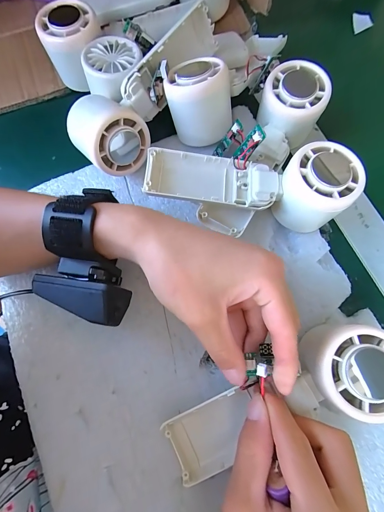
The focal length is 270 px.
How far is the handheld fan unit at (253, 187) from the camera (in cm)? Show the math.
Edges: (144, 191), (366, 183)
True size ≈ 18.7 cm
Size in the image = √((366 - 144)² + (191 - 183)²) = 222 px
Depth = focal length × true size / size in the image = 270 × 18.7 / 222 = 22.7 cm
